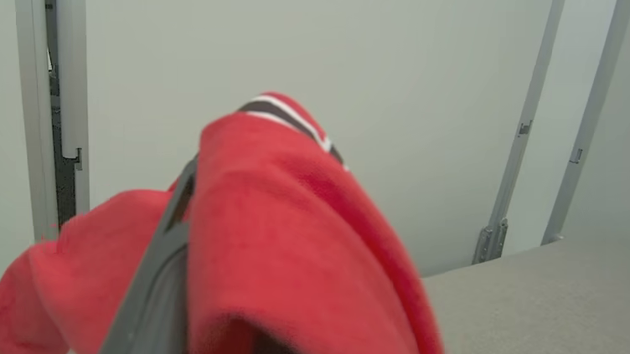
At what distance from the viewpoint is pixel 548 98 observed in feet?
3.365

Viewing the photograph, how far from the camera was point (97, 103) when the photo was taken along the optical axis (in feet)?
1.597

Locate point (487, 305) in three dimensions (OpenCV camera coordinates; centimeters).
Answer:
(21.8, 16.5, 59.2)

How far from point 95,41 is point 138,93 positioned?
0.285ft

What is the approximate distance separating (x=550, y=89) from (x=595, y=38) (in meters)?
0.132

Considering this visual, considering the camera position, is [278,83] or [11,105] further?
[278,83]

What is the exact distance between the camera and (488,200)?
114.0 centimetres

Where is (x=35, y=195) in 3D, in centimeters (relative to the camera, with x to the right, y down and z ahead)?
(-37.0, 2.7, 48.6)

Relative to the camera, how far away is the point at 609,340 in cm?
56.2

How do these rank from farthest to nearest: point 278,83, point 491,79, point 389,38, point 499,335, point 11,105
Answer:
point 491,79 > point 389,38 > point 278,83 > point 499,335 > point 11,105

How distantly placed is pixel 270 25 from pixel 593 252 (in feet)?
2.209

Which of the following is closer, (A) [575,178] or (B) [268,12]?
(B) [268,12]

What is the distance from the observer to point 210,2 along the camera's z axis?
0.521m

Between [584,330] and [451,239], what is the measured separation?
1.826 ft

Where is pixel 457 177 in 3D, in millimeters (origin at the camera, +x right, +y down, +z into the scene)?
(315, -1, 1018)

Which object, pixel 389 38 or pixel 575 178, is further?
pixel 575 178

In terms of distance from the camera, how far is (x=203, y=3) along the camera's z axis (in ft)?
1.688

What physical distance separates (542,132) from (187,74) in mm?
864

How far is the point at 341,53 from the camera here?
68.2 centimetres

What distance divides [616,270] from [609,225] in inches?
12.11

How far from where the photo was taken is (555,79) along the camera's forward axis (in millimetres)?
1004

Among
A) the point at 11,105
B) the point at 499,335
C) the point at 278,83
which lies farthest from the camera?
the point at 278,83

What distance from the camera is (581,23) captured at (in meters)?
0.945
